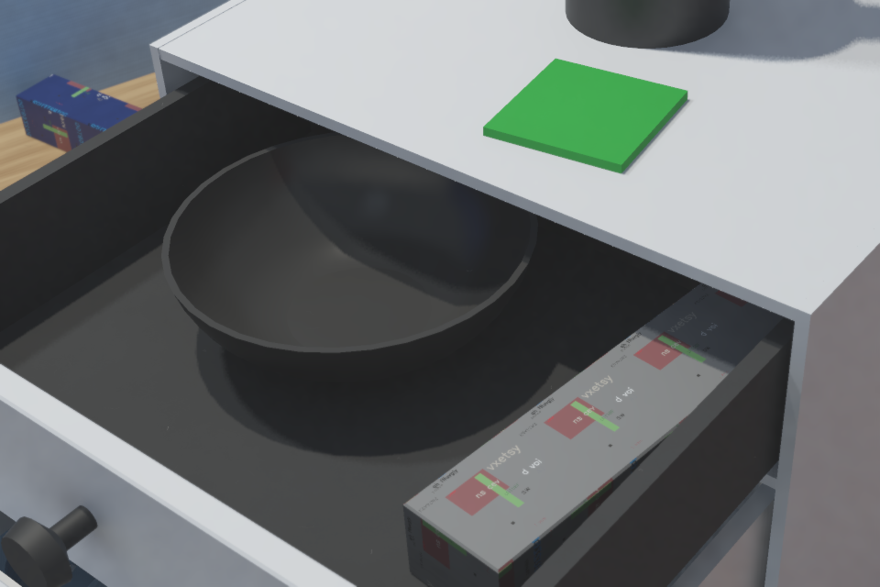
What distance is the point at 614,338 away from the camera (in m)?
0.641

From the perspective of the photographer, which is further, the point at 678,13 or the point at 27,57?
the point at 27,57

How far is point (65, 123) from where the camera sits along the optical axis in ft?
4.108

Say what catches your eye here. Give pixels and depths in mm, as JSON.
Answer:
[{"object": "box", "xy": [576, 446], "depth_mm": 539}]

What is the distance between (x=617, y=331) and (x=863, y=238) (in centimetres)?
12.7

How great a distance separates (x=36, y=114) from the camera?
4.176 feet

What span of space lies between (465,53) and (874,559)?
1.011 ft

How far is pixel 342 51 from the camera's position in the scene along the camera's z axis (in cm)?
68.6

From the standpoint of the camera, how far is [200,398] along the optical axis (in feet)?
2.054

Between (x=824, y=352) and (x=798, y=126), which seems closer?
(x=824, y=352)

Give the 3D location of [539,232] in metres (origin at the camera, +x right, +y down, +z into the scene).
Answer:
(0.047, -0.029, 0.705)

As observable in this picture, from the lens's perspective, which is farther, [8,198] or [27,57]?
[27,57]

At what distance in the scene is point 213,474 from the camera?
59.0 cm

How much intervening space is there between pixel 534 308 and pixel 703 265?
0.420 feet

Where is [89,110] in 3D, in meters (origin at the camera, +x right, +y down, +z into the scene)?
(-0.292, -0.152, 1.250)

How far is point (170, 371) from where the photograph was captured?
2.102 ft

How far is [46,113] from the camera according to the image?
1262mm

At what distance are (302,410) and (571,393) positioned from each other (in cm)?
12.0
